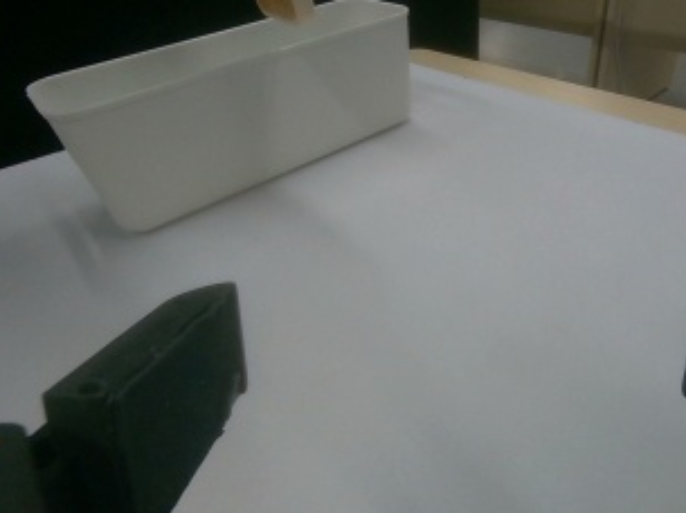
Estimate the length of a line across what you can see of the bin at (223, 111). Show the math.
True size ≈ 26.1 cm
Opposite edges: (74, 161), (407, 58)
Apparent size = √((407 − 74)² + (161 − 58)²) = 349 px
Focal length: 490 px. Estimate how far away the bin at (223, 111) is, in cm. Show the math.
Distance from the camera = focal length × true size / apparent size = 490 × 26.1 / 349 = 36.6 cm
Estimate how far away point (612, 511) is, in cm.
18.1
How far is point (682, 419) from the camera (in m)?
0.206
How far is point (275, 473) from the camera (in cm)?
20.6
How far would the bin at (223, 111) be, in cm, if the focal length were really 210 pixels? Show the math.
Distance from the camera = focal length × true size / apparent size = 210 × 26.1 / 349 = 15.7 cm
